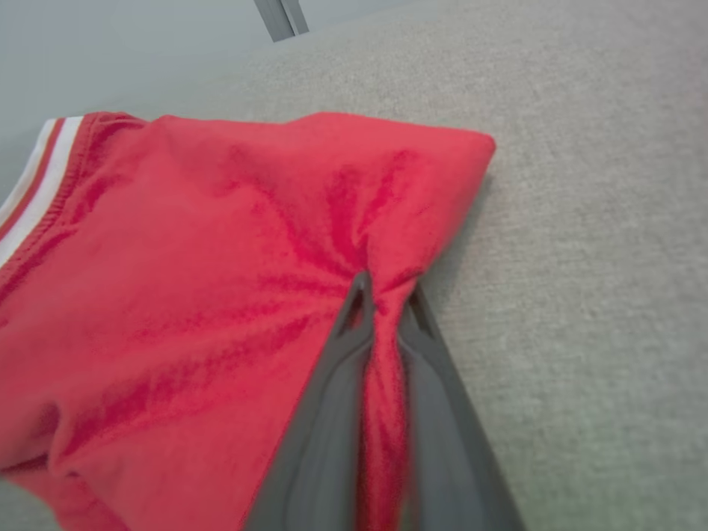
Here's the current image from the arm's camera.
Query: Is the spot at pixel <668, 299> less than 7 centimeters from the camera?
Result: no
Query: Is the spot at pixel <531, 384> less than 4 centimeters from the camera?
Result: no
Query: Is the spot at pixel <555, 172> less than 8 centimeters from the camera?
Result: no
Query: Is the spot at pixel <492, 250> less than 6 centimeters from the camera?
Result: no
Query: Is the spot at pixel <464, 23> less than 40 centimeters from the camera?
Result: yes
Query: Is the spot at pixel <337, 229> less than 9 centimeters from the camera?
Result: no
